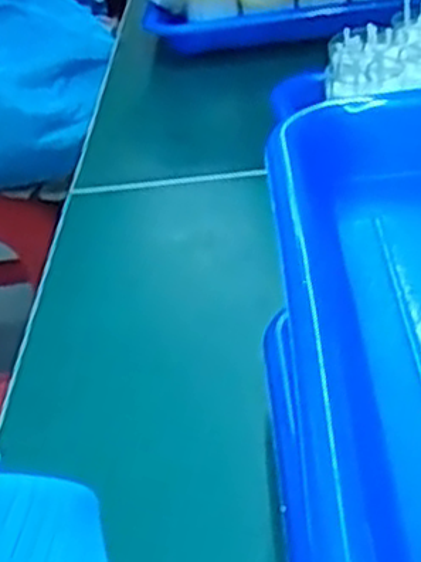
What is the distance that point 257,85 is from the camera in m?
0.73

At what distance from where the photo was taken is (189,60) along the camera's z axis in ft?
2.44

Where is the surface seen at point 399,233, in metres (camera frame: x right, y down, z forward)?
(0.067, -0.017, 0.348)

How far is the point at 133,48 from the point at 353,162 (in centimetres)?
43.9

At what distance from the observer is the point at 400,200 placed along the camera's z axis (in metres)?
0.35

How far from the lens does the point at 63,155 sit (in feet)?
4.04

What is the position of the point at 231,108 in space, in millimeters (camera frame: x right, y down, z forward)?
(16, -130, 747)

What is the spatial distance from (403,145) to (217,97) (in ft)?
1.33

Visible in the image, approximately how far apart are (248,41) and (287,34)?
2.9 cm

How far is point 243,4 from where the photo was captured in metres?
0.73

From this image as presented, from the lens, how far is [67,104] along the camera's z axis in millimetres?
1226

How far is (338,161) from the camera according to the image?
35.8cm

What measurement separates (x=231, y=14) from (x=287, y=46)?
0.05m

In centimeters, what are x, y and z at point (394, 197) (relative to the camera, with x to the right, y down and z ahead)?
(6.6, -3.0, 35.3)

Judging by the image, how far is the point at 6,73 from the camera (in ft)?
4.03

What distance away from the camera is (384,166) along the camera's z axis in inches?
14.10
